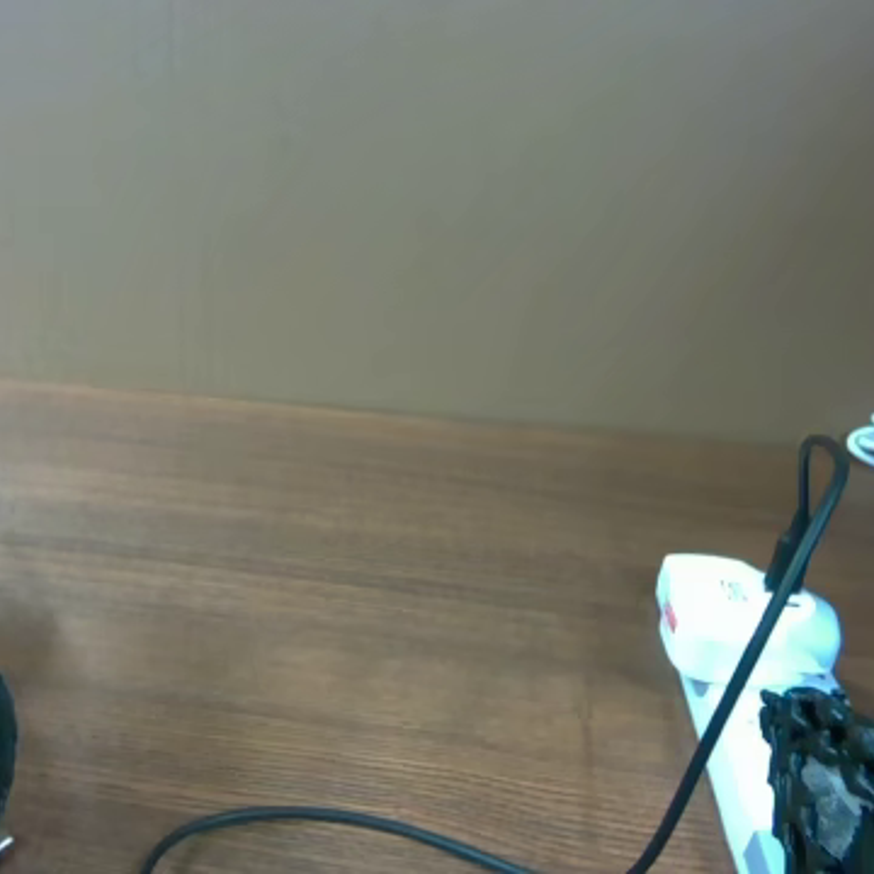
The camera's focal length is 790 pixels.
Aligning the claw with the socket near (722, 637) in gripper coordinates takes 5.4 in right and 5.7 in down.
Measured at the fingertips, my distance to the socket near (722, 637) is 11.1 in.
